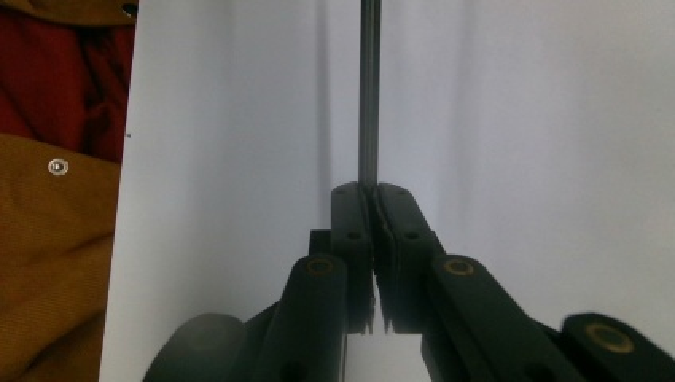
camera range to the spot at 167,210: 179 mm.
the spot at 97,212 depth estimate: 216 mm.
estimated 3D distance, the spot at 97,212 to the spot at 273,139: 130 mm.
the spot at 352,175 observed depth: 174 mm.
